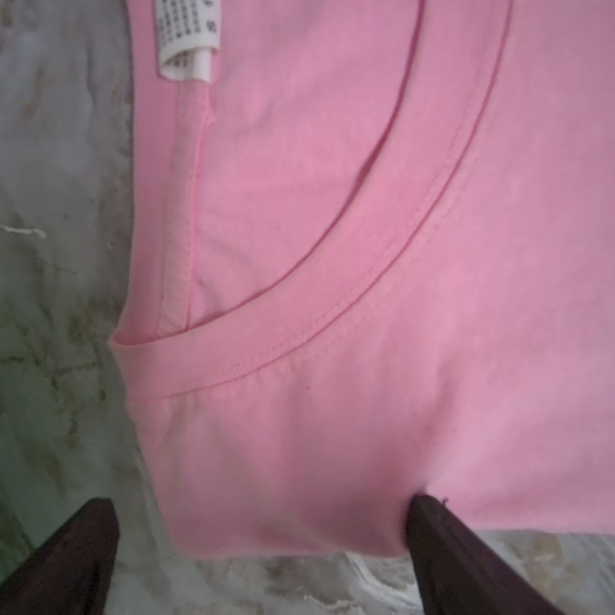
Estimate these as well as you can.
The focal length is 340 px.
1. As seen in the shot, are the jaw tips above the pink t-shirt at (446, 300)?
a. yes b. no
b.
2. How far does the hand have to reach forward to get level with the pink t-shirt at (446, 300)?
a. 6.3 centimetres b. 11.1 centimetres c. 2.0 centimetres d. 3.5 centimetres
c.
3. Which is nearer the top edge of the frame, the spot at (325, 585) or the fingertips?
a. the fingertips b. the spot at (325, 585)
a.
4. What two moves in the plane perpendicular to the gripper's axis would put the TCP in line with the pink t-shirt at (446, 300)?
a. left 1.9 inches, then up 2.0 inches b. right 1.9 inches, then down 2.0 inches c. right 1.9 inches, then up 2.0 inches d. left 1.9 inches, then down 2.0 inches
c.
